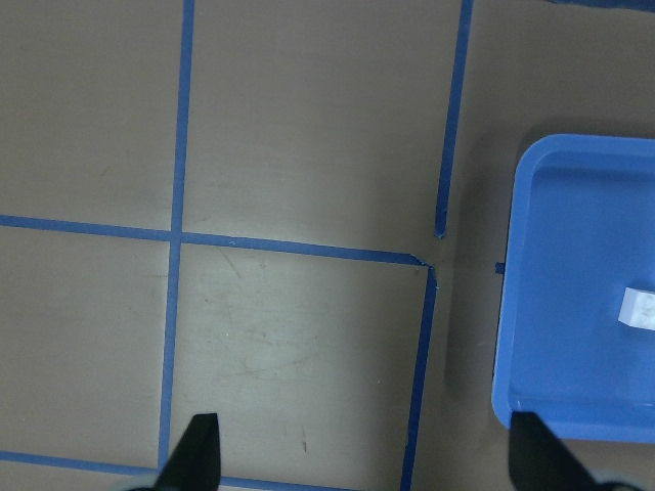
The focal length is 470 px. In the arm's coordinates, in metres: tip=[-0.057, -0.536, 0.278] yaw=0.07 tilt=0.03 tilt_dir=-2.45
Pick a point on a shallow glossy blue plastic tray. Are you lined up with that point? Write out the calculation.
Shallow glossy blue plastic tray: pixel (571, 365)
Spot straight below the gripper: (351, 271)
Gap right in the image ≈ 0.207 m
Gap up in the image ≈ -0.090 m
Image right, in the arm's axes = (cos(yaw), sin(yaw)) = (cos(0.07), sin(0.07)) = (0.998, 0.070)
Image up, in the arm's axes = (-sin(yaw), cos(yaw)) = (-0.070, 0.998)
Move = gap right × image right + gap up × image up = 0.207 × (0.998, 0.070) + (-0.090) × (-0.070, 0.998) = (0.213, -0.075) m
Target = tip + move = (-0.057, -0.536) + (0.213, -0.075) = (0.156, -0.611) m
Distance to move = √(0.213² + (-0.075)²) = 0.226 m
Lined up (within 0.02 m)? 0.226 ≥ 0.02, so no
